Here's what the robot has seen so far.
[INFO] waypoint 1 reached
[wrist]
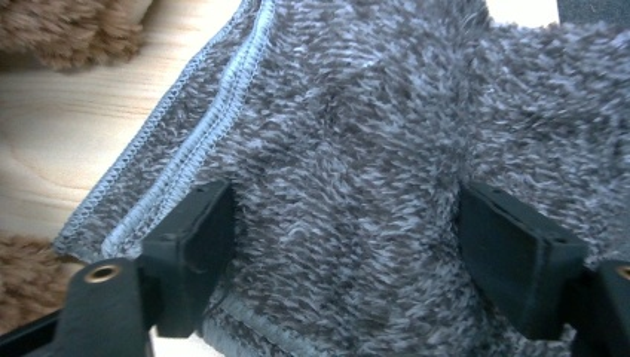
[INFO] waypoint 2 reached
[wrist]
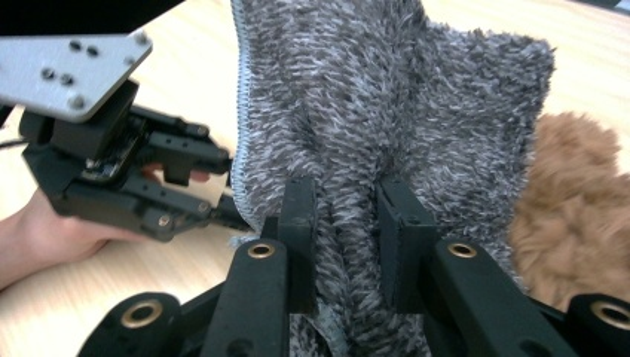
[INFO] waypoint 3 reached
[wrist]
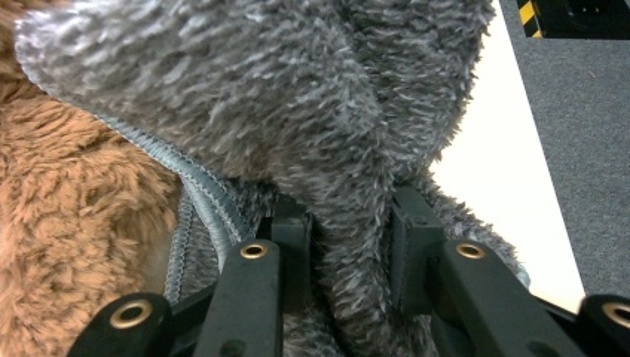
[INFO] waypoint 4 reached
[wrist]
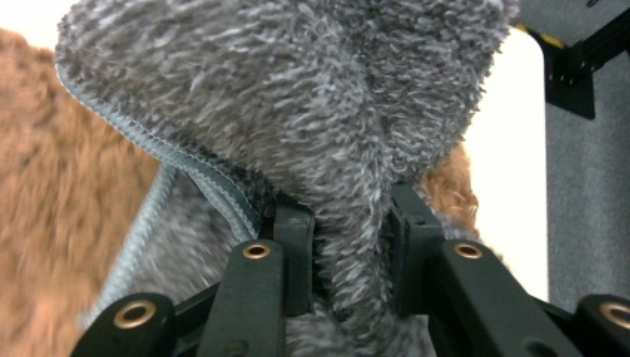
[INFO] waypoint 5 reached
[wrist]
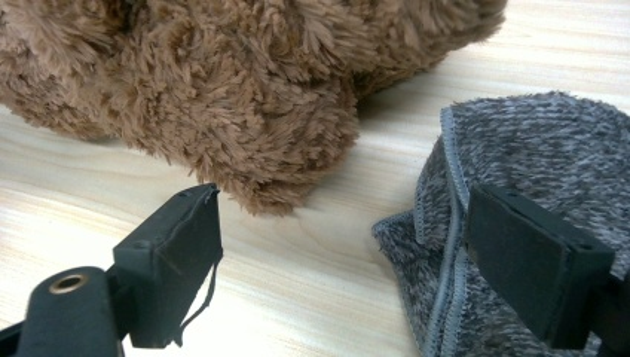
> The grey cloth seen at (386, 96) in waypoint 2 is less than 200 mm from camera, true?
yes
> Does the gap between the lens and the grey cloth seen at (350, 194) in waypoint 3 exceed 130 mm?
no
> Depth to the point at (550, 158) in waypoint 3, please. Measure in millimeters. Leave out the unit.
858
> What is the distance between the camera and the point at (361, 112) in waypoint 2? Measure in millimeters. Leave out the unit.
97
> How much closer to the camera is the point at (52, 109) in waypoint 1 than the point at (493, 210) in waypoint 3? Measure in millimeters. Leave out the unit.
24
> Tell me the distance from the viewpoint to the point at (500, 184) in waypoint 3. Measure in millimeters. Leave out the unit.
160
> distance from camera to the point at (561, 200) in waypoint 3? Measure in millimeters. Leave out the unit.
801
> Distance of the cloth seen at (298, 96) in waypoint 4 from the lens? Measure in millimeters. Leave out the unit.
71
